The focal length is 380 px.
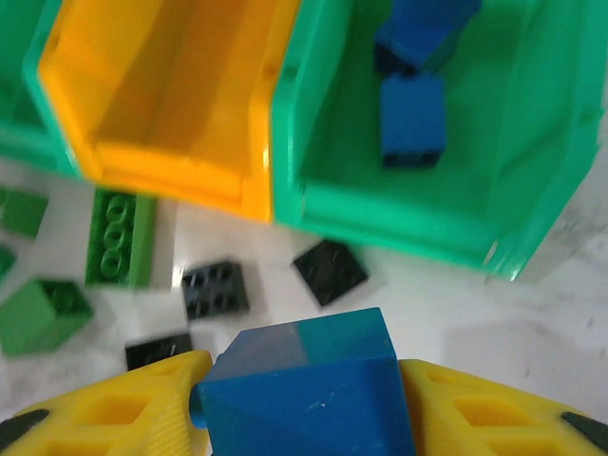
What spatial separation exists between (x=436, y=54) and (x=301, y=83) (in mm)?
90

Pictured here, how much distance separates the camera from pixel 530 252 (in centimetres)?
15.8

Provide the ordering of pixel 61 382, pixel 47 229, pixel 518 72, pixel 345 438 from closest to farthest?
pixel 345 438, pixel 518 72, pixel 61 382, pixel 47 229

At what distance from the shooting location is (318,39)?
164 millimetres

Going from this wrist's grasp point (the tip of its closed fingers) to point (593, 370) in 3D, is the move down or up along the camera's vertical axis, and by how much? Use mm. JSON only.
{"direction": "down", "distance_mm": 34}

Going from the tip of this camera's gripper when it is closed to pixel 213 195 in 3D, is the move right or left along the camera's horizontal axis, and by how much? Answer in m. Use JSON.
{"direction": "left", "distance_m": 0.049}

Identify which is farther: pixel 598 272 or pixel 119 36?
pixel 119 36

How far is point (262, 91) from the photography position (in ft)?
0.514

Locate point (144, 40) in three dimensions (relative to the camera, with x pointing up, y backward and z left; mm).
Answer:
(121, -235, 101)

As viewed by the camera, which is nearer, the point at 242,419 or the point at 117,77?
the point at 242,419

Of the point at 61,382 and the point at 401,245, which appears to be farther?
the point at 61,382

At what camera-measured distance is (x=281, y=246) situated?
22.6cm

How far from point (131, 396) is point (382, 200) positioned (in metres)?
0.132

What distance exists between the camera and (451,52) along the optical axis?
0.218 metres

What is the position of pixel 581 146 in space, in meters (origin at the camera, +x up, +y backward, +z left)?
(0.030, -0.131, -0.098)

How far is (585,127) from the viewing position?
0.431 ft

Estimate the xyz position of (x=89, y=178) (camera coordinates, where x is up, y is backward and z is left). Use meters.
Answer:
(0.032, -0.221, 0.127)

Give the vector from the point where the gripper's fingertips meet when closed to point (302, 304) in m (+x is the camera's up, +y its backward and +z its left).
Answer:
(-0.007, -0.124, 0.001)

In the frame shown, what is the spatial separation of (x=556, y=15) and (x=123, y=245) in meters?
0.253

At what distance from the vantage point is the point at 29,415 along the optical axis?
0.205ft

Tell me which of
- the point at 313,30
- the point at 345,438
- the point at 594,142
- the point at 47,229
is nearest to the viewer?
the point at 345,438

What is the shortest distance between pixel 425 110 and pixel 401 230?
0.063m

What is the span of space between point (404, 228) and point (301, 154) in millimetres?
60

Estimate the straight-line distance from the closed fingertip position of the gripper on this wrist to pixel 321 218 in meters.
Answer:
0.102

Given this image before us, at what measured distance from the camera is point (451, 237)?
16.9 centimetres

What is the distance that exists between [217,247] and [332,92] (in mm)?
116

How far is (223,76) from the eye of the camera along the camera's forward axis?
250mm
